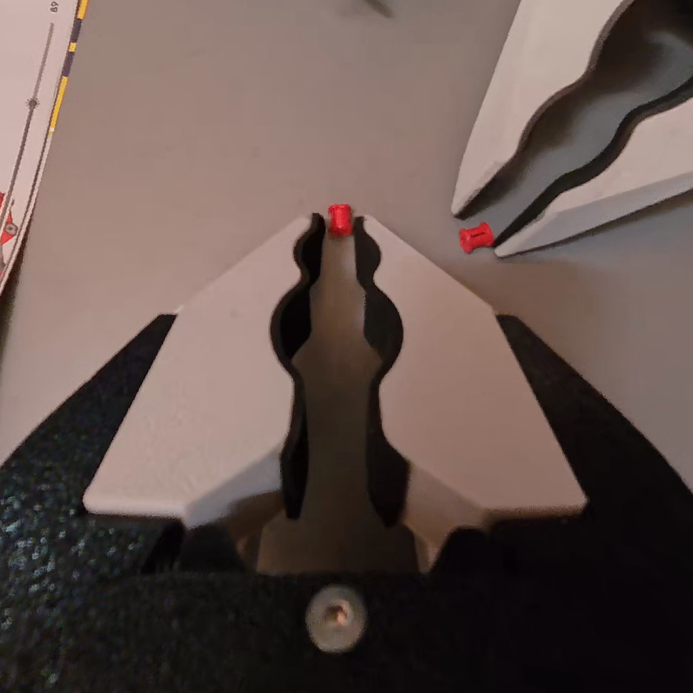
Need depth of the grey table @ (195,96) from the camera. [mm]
152 mm
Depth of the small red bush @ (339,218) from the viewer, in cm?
14.7 cm
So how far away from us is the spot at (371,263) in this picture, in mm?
119 mm
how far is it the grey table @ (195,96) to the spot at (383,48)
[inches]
2.5 in
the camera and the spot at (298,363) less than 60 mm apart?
Nope
